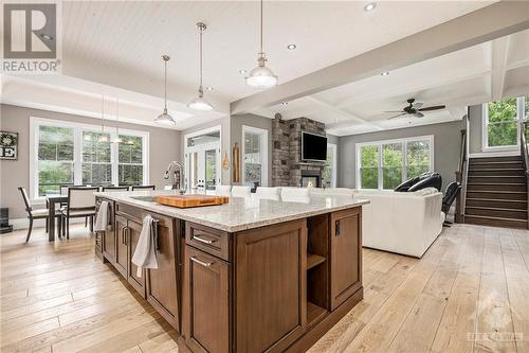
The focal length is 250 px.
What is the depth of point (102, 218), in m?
2.76
